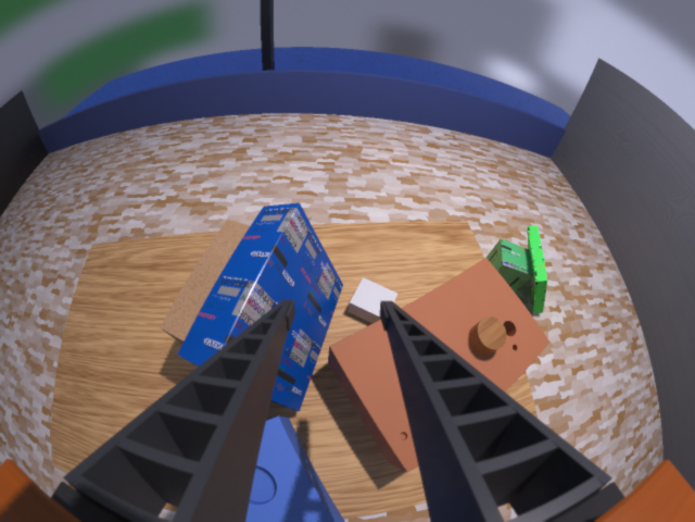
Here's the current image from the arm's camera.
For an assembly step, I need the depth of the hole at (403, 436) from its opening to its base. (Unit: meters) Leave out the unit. 0.004
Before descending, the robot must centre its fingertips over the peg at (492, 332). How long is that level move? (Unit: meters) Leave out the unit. 0.143
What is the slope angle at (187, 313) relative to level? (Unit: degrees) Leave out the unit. 0
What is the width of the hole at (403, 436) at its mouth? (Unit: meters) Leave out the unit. 0.007
